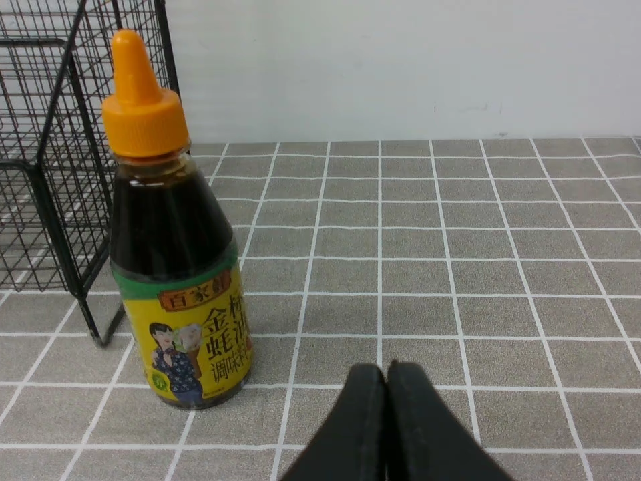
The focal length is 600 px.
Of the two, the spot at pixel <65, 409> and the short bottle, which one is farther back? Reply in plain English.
The spot at pixel <65, 409>, I'd say.

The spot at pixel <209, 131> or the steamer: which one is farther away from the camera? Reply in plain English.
This photo doesn't show any steamer.

